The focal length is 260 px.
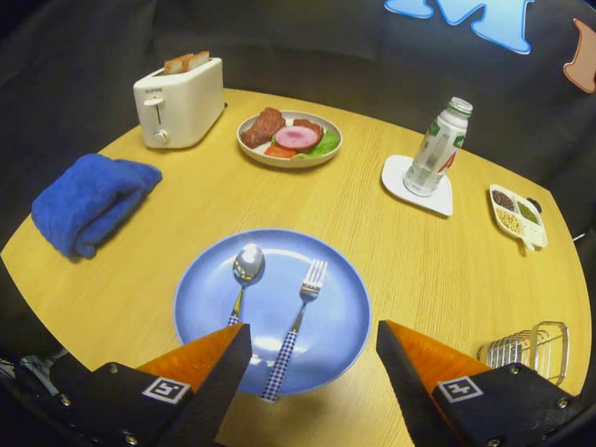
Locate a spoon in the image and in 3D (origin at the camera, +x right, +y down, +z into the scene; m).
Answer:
[246, 268], at (-0.058, 0.058, 0.285)

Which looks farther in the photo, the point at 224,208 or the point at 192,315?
the point at 224,208

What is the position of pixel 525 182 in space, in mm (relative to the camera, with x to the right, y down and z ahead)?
(643, -137, 526)

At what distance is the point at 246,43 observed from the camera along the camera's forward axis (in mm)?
574

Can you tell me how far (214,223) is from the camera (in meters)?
0.351

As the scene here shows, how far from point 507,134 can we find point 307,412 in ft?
2.550

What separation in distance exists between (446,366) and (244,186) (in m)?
0.385

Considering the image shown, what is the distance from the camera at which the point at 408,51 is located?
44.4 cm

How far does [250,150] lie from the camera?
17.17 inches

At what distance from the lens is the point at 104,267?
0.920 ft

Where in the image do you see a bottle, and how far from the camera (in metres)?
[438, 148], 0.347 metres

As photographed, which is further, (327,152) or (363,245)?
(327,152)

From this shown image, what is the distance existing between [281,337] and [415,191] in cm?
35.3

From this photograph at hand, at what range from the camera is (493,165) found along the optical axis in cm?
56.1

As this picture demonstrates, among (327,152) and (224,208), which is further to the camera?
(327,152)

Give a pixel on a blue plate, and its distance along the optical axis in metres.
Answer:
[331,300], 0.275 metres

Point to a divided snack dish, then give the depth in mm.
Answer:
(518,216), 402 mm

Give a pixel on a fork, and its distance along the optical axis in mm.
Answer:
(299, 318), 261 mm

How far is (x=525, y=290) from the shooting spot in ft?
0.966

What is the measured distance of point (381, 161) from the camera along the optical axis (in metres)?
0.503

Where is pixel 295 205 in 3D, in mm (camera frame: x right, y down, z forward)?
(-4, -31, 390)

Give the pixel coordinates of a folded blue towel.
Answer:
(92, 199)

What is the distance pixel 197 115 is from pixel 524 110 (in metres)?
0.753
